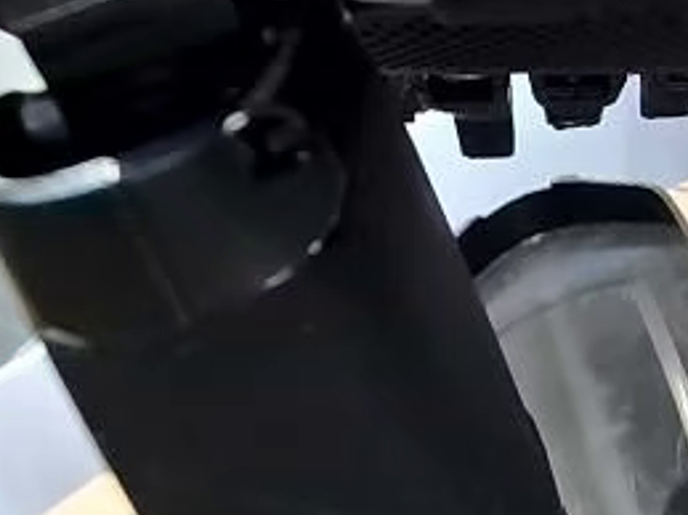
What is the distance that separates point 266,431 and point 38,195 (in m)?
0.024

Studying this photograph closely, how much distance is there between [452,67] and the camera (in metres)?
0.073

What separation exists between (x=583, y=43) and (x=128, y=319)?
1.67 inches

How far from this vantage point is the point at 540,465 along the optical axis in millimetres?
81

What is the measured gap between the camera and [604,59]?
68 millimetres

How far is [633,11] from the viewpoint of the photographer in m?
0.059

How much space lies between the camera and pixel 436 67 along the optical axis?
0.242 feet

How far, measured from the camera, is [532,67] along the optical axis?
0.072 m

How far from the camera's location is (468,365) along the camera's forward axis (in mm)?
74

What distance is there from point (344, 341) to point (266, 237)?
0.010 m

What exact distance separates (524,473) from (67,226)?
0.153ft

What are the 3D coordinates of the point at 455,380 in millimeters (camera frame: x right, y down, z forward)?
(10, 11, 72)

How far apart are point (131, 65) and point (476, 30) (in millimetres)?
26

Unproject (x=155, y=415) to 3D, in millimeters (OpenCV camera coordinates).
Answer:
(-14, 12, 66)

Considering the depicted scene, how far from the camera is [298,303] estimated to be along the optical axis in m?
0.063

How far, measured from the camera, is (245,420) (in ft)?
0.216

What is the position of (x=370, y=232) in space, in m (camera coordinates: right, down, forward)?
(0.002, -0.002, 0.066)
